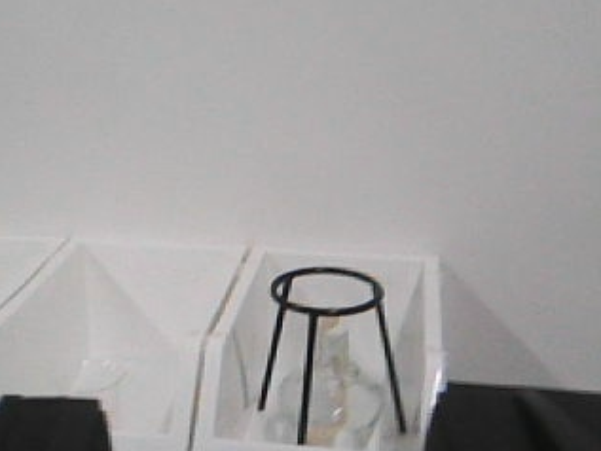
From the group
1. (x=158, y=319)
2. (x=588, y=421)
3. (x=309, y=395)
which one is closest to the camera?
(x=309, y=395)

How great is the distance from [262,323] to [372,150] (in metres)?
0.164

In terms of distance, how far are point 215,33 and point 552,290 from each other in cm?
34.4

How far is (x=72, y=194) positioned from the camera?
799mm

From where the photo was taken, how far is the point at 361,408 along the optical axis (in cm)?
68.6

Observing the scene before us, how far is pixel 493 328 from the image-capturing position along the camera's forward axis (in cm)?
79.7

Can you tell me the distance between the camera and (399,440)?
2.360 feet

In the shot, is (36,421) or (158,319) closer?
(36,421)

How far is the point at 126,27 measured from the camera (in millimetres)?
745

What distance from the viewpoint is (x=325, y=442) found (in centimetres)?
65.8

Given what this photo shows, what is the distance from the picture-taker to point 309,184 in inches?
30.44

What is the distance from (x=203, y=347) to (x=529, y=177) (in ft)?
0.989

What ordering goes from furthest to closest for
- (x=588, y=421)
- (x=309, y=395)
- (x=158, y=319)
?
(x=158, y=319) > (x=588, y=421) > (x=309, y=395)

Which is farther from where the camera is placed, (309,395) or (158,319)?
(158,319)

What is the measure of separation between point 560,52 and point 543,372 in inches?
10.62

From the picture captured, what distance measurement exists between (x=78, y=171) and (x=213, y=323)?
216 millimetres

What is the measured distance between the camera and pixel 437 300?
2.294ft

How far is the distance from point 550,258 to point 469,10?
0.212 m

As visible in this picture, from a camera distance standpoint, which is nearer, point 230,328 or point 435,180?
point 230,328

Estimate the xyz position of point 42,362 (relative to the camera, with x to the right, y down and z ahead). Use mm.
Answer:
(-198, 106, 718)

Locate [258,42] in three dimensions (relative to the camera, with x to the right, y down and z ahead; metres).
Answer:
(-0.033, -0.144, 0.738)

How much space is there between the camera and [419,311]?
2.300 feet

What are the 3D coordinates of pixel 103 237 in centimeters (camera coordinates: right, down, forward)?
(-17.1, 1.1, 81.0)
